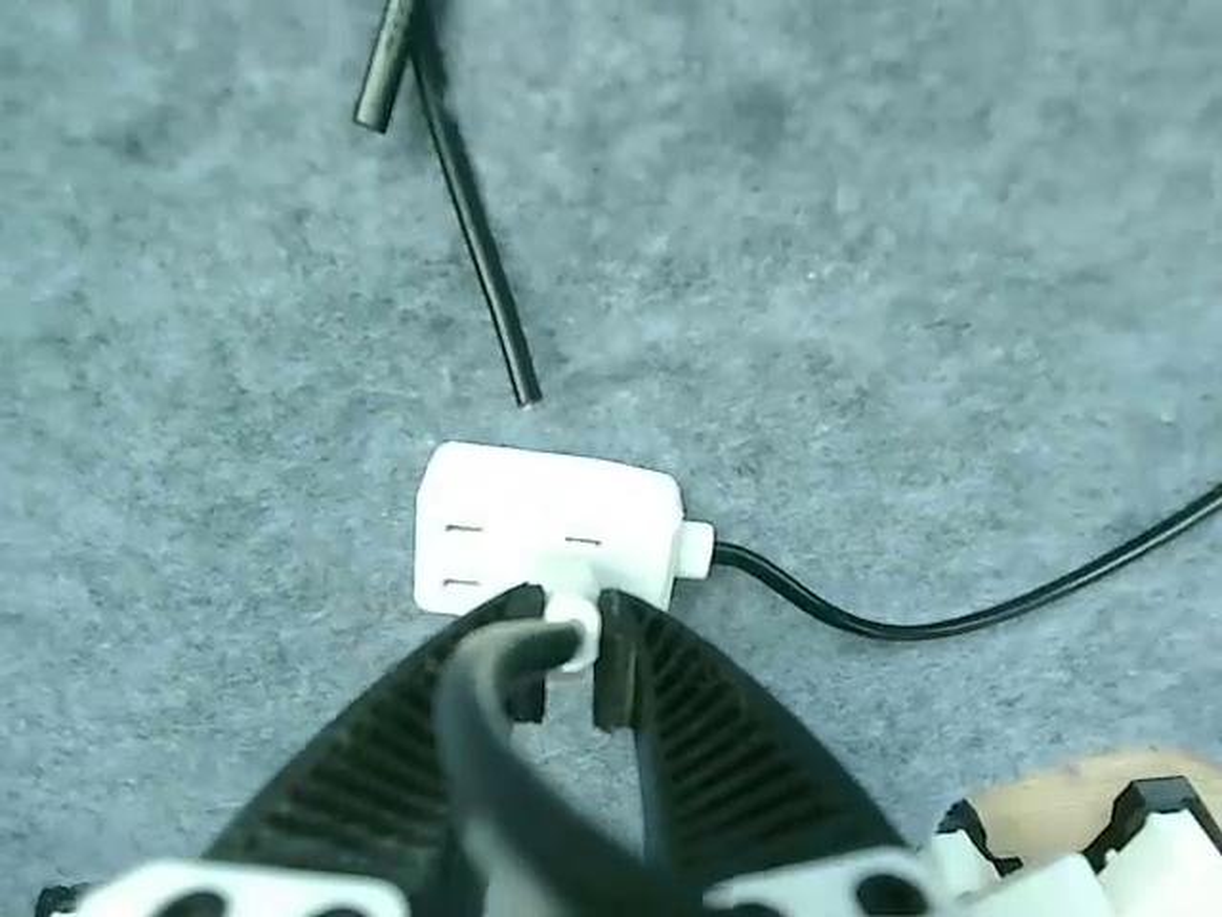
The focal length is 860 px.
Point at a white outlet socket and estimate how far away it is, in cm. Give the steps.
Pixel: (548, 532)
Edges: (414, 527), (712, 534)
Apparent span = sqrt((712 - 414)^2 + (534 - 527)^2) = 298 px
Physical span ≈ 5.7 cm
Distance = focal length * physical span / apparent span = 860 * 5.7 / 298 = 16.4 cm
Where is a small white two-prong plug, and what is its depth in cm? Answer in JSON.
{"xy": [569, 614], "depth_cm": 12.7}
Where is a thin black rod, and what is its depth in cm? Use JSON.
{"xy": [468, 222], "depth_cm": 14.7}
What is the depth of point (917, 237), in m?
0.152
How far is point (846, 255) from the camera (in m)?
0.154
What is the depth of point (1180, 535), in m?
0.179
